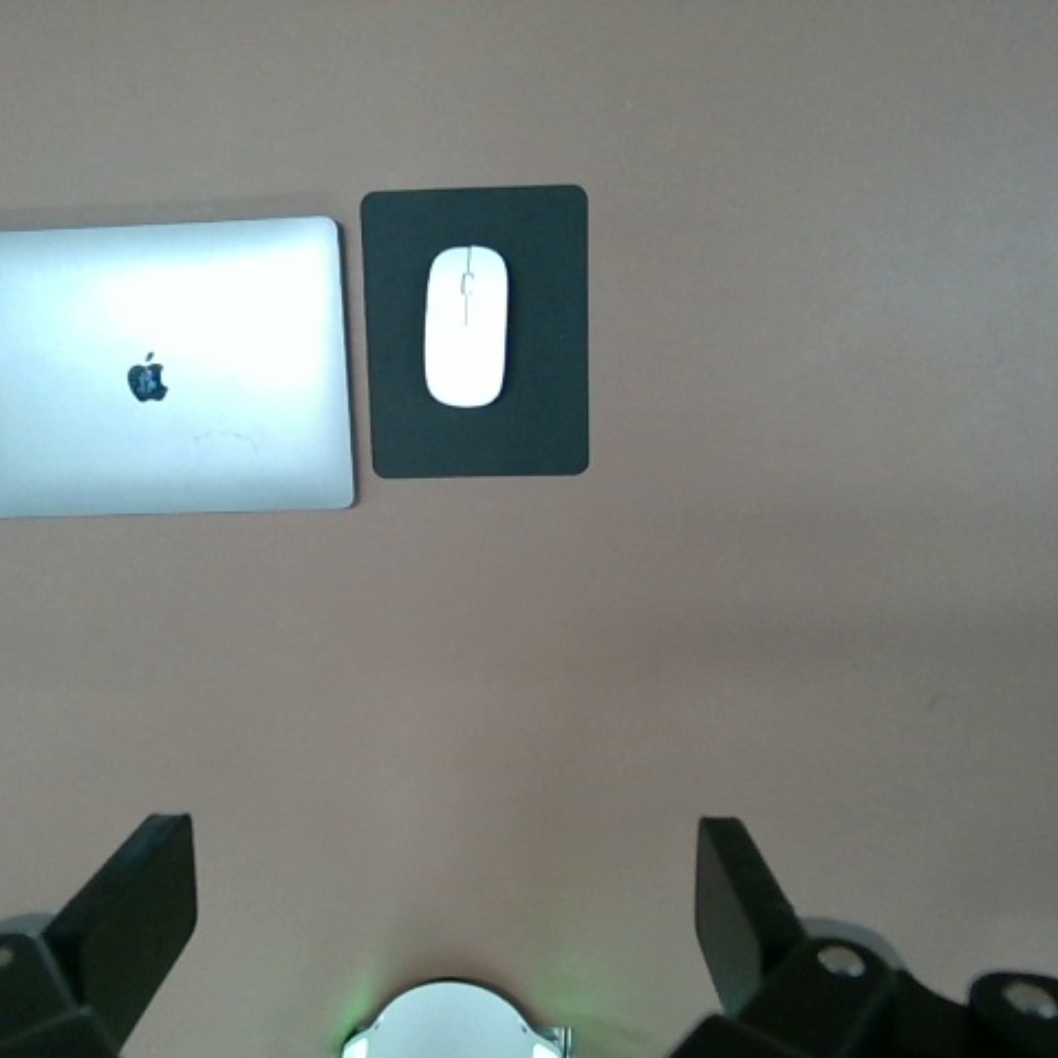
<question>If a list named the mouse as the bulky one and the silver laptop as the compact one, would the list contain an error?</question>
<answer>yes</answer>
<question>Which one would leave more free room on a small plate if set down on it, the silver laptop or the mouse?</question>
<answer>the mouse</answer>
<question>If a flashlight at the mouse were aimed straight at the silver laptop, which way across the photo would its beam point, left or right?</question>
<answer>left</answer>
<question>Which side should I shove the silver laptop from, right or left, so it slides out of the frame across the closer side edge?</question>
<answer>right</answer>
